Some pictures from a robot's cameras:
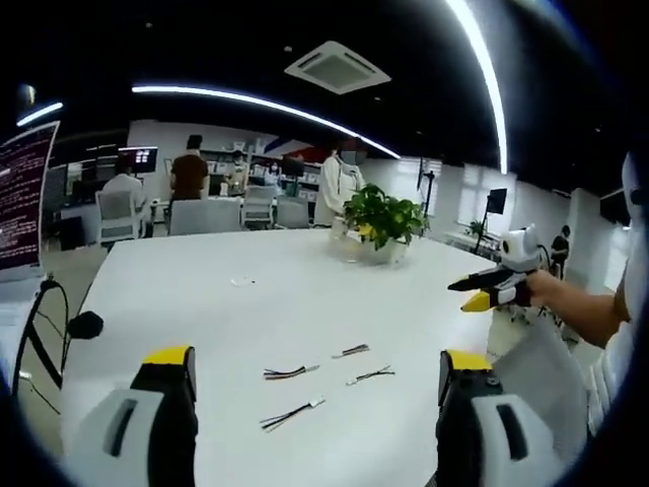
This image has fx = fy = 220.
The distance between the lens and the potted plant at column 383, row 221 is 83.8 cm.
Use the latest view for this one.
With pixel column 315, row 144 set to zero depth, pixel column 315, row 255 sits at -466.1 cm.
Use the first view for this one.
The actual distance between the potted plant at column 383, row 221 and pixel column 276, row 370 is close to 69.9 cm.
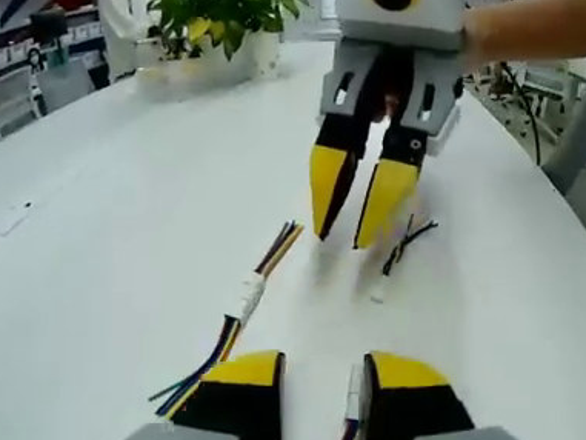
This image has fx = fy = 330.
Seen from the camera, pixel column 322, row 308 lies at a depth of 17.8 cm.
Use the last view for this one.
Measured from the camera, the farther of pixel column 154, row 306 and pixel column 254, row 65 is pixel column 254, row 65.
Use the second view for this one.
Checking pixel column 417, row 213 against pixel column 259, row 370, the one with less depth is pixel column 259, row 370.
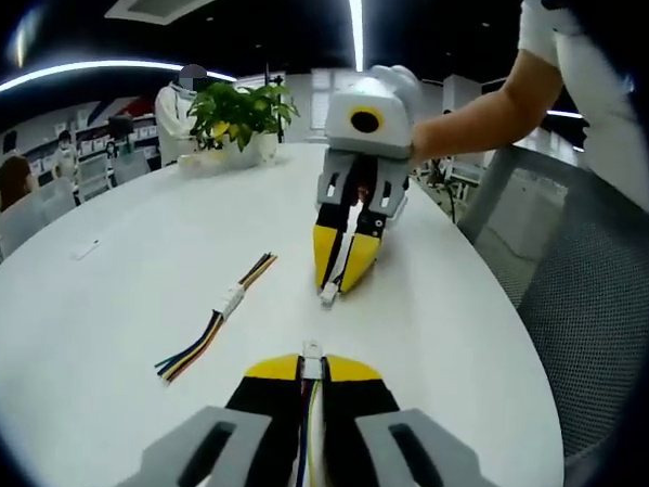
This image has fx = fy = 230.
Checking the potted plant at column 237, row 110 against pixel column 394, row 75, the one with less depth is pixel column 394, row 75.
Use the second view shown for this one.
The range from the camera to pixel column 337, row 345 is 15.7 cm.
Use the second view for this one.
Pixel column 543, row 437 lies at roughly 9.0 cm from the camera.
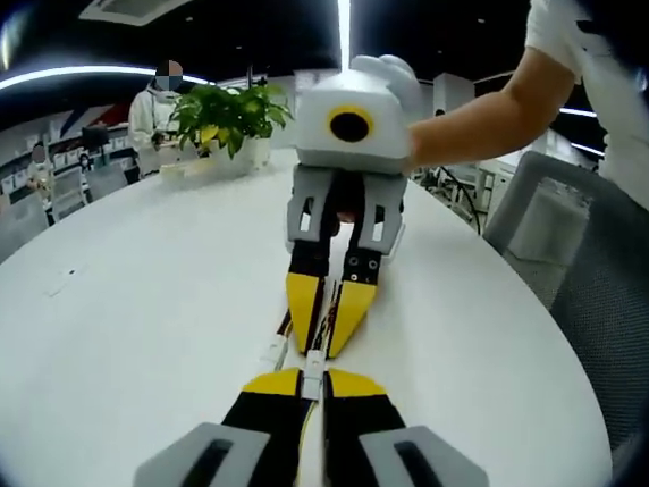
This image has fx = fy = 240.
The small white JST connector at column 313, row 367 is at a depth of 12.1 cm.
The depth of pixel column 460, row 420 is 8.9 cm.
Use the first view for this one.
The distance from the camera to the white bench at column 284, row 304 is 49.9 cm.
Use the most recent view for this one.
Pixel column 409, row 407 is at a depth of 10.3 cm.
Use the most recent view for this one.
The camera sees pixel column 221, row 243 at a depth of 27.6 cm.
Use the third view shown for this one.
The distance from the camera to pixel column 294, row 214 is 34.2 cm.
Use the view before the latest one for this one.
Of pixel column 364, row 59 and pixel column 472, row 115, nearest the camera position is pixel column 472, row 115.
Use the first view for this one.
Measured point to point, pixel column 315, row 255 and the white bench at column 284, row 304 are 42.0 cm apart.
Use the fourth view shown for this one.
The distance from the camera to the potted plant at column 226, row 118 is 55.6 cm.
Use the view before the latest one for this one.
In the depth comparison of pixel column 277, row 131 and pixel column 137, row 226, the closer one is pixel column 137, row 226.
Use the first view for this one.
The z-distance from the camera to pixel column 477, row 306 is 27.3 cm.
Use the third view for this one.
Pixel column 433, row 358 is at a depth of 13.0 cm.
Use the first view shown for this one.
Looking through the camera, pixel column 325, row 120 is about 406.6 cm away.
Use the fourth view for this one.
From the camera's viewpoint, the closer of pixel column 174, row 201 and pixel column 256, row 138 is pixel column 174, row 201.
